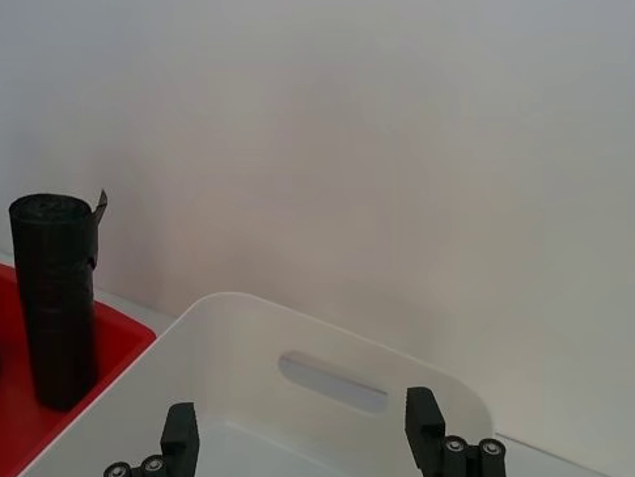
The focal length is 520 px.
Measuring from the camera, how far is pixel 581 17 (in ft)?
0.932

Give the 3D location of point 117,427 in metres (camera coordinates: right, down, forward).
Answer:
(-0.108, 0.102, 0.268)

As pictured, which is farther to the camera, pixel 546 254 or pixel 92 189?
pixel 92 189

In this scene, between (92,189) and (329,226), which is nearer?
(329,226)

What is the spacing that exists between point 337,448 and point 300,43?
276 millimetres

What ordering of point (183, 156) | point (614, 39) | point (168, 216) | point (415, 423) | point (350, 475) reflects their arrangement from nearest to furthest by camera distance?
1. point (415, 423)
2. point (614, 39)
3. point (350, 475)
4. point (183, 156)
5. point (168, 216)

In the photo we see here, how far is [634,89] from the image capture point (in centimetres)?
29.3

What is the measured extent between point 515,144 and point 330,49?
129 mm

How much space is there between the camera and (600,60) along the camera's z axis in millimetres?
291

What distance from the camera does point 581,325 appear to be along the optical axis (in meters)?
0.368

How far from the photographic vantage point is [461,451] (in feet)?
0.453

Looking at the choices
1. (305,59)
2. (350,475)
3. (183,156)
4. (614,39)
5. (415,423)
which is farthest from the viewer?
(183,156)

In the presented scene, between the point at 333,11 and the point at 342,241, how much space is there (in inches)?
6.26

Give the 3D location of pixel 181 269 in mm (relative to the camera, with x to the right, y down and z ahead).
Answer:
(-120, 27, 447)

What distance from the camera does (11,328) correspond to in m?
0.393

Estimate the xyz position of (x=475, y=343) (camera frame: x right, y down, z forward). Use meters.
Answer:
(0.121, 0.081, 0.399)

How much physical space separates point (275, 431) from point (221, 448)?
4.1 centimetres

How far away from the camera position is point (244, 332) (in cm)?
34.9

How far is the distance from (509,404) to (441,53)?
276mm

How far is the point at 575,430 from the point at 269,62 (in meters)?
0.362

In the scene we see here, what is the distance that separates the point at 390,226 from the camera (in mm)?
373

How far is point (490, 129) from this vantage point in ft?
1.063
